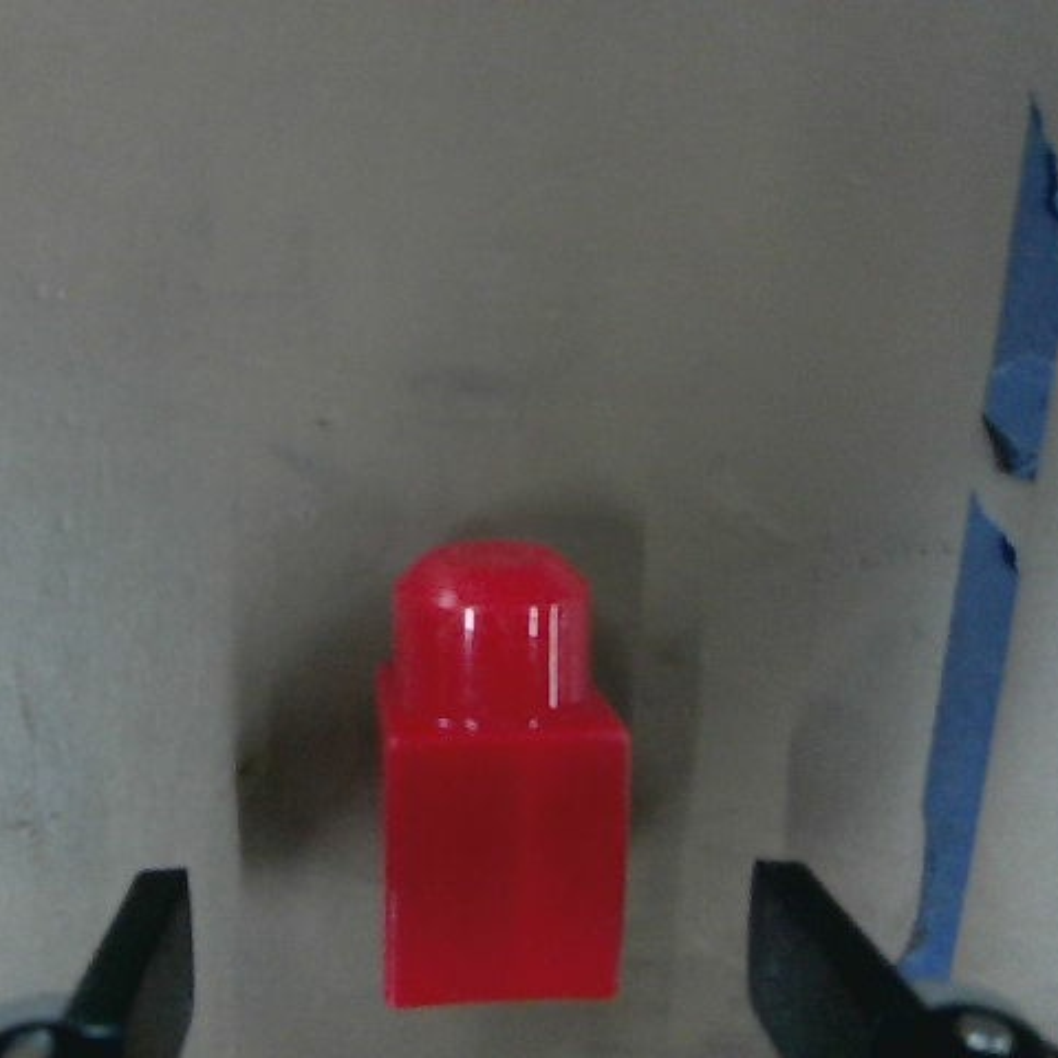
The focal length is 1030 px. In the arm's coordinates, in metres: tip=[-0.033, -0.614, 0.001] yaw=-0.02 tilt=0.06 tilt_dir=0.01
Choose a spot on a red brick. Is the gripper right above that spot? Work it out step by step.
Red brick: at (505, 807)
Where the gripper would land: (465, 898)
Offset right in the picture: about 0.001 m
Offset up in the picture: about 0.026 m
Picture right, in the arm's axes = (cos(yaw), sin(yaw)) = (cos(-0.02), sin(-0.02)) = (1.000, -0.020)
Picture up, in the arm's axes = (-sin(yaw), cos(yaw)) = (0.020, 1.000)
Move = offset right * picture right + offset up * picture up = 0.001 * (1.000, -0.020) + 0.026 * (0.020, 1.000) = (0.002, 0.026) m
New position = tip + move = (-0.033, -0.614) + (0.002, 0.026) = (-0.031, -0.588) m
Distance to move = sqrt(0.002^2 + 0.026^2) = 0.026 m
Lined up (within 0.02 m)? 0.026 >= 0.02, so no
